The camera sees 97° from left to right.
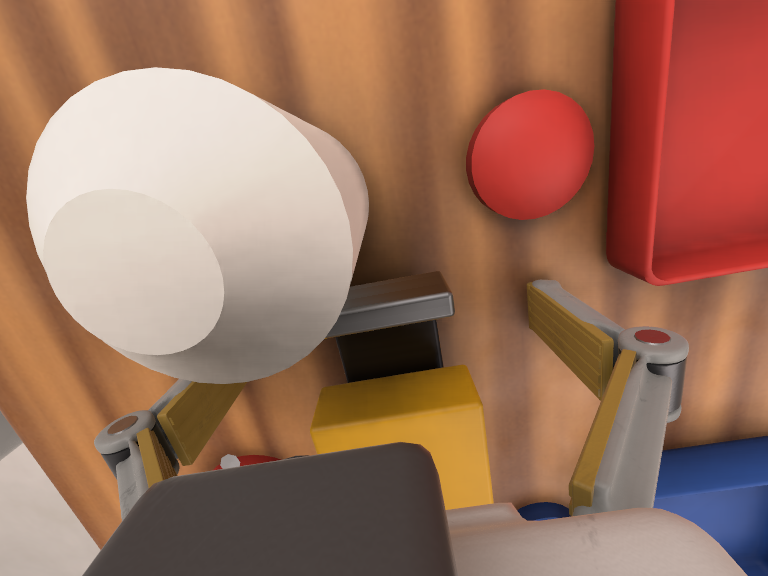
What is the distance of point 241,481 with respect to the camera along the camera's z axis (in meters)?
0.034

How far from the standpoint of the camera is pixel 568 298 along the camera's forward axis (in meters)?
0.137

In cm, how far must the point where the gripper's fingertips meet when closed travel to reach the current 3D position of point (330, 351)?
3.0

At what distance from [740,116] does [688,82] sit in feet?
0.089

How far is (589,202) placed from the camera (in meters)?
0.149

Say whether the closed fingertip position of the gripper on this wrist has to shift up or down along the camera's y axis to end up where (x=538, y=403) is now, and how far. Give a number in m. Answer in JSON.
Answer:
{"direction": "down", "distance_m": 0.042}

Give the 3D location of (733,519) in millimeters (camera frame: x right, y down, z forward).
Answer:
(222, 147, 215)

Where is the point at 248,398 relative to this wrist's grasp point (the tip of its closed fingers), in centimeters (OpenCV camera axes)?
(-7.3, 3.9, 1.4)

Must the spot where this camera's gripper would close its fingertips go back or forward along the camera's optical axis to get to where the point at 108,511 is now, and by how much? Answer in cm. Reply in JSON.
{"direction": "forward", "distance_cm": 4.4}

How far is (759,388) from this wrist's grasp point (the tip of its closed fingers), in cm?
20.7

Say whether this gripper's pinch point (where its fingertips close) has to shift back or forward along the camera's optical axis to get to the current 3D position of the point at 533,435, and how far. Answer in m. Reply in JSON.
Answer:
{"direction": "forward", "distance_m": 0.023}

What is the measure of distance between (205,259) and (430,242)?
115mm

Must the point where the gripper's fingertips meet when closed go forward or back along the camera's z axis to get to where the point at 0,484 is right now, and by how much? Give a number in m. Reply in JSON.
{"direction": "forward", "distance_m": 1.066}

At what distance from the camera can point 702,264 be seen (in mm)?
138

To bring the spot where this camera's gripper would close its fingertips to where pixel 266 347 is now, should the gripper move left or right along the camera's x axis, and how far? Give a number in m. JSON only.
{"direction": "left", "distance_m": 0.024}

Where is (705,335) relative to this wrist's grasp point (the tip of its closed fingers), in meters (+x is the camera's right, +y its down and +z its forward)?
(0.164, 0.003, 0.001)

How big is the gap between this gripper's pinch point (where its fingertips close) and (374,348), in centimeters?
2.4

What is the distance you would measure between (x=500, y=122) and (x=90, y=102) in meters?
0.120

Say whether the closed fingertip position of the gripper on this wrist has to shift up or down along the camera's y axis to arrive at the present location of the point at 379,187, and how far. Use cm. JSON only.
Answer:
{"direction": "up", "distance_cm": 6.5}

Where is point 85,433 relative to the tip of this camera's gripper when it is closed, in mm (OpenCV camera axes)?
(-170, 62, 22)
